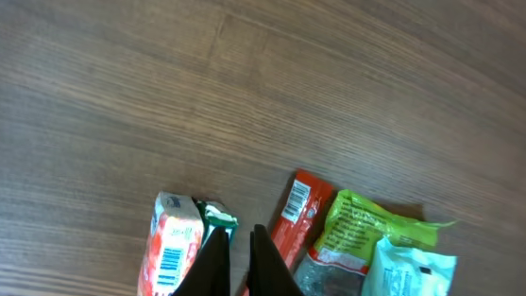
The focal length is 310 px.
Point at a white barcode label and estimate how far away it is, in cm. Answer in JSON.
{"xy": [300, 189], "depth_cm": 26.1}
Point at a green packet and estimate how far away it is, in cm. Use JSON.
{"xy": [216, 217], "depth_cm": 21.6}
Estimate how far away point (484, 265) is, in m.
0.35
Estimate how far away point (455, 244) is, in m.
0.33
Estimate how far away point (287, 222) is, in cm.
25.8
